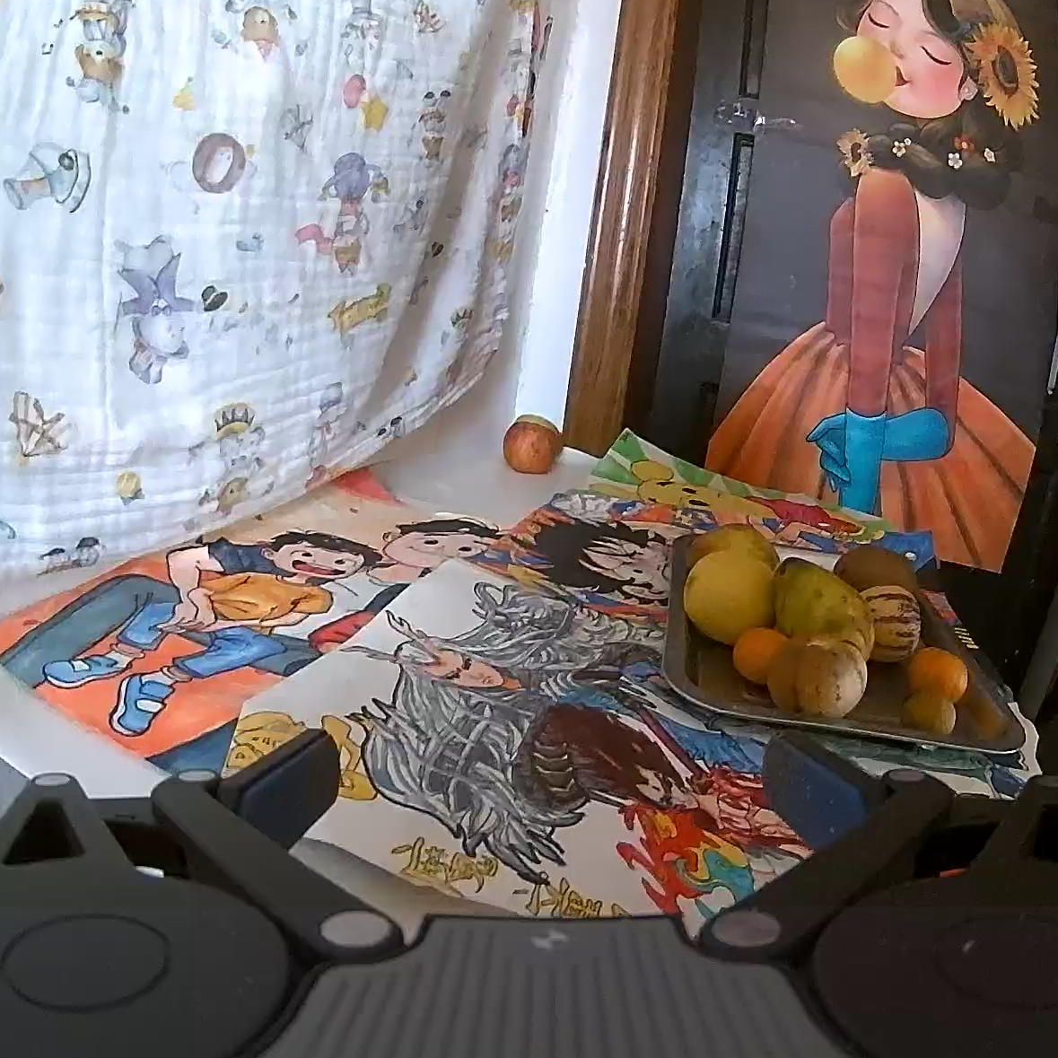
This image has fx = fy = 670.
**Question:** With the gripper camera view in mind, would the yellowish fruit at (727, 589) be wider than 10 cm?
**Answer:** no

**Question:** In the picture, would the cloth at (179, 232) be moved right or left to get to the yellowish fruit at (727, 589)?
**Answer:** right

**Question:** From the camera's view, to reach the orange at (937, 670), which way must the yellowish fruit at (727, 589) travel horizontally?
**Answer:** right

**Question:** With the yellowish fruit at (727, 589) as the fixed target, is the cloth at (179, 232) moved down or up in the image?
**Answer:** down

